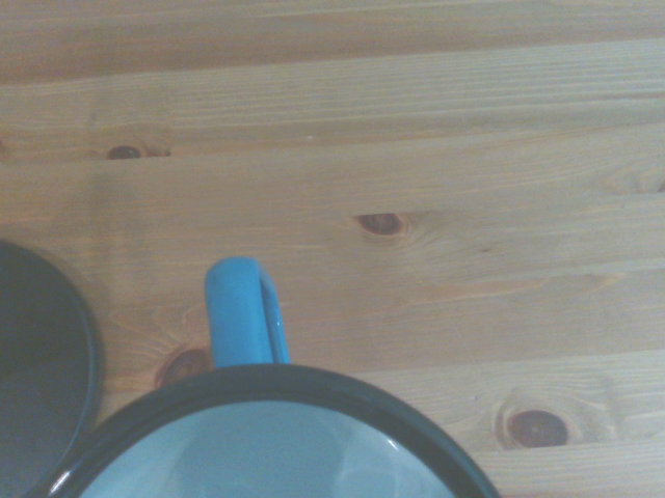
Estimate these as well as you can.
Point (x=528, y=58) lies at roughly 40 cm from the camera.
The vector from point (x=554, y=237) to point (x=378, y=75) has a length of 15 cm.
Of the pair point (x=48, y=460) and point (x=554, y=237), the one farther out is point (x=554, y=237).
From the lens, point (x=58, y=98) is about 39 cm away.
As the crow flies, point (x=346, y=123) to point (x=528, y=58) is 12 cm.
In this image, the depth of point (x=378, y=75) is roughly 40 cm.
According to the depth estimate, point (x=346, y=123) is 39 cm from the camera.
